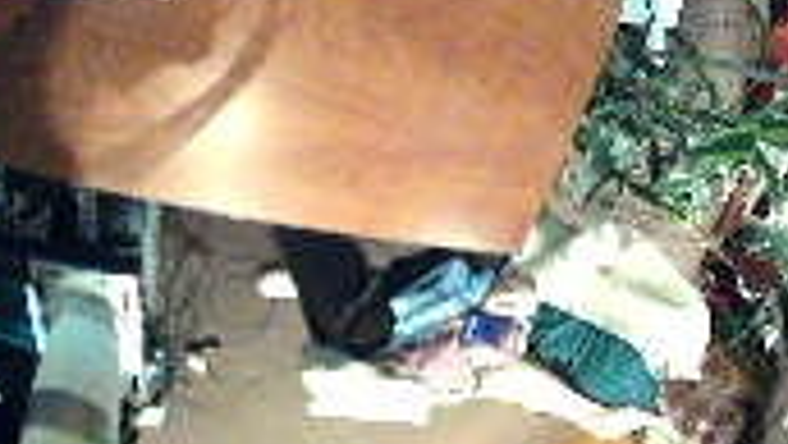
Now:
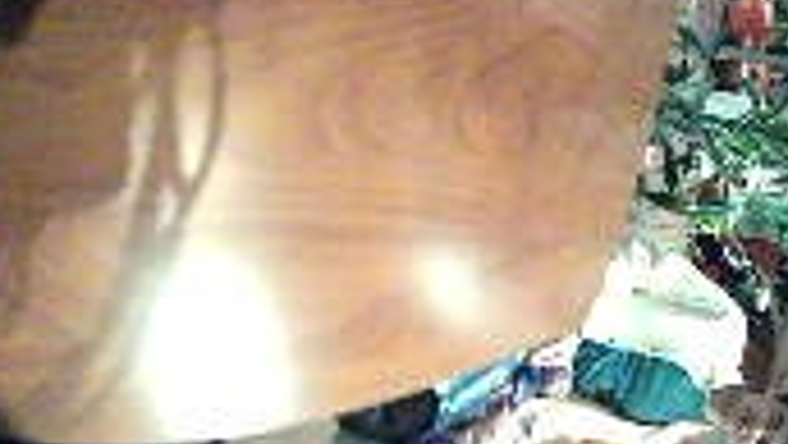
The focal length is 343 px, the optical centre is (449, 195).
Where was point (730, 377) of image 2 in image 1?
[685, 371]
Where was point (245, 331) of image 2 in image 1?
[239, 136]
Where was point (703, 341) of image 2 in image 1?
[661, 328]
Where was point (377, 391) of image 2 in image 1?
[313, 218]
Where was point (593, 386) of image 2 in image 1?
[549, 354]
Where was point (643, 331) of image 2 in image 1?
[603, 307]
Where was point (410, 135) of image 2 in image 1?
[349, 46]
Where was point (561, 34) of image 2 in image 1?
[473, 0]
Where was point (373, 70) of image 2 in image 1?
[330, 8]
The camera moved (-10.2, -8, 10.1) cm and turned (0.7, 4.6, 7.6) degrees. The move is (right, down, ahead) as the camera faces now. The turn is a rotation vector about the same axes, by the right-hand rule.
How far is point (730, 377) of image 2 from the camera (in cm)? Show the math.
In image 1: (685, 371)
Lens distortion: too large to triangulate
Depth: about 59.9 cm
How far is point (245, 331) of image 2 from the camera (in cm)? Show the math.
In image 1: (239, 136)
Lens distortion: too large to triangulate
Depth: about 13.1 cm
